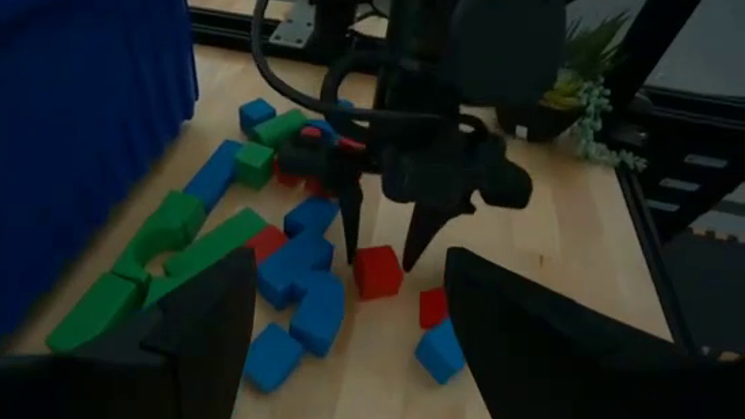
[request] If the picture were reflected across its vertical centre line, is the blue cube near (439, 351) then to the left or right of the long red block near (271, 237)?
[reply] left
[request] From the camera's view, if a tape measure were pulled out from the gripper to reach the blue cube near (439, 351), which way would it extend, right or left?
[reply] right
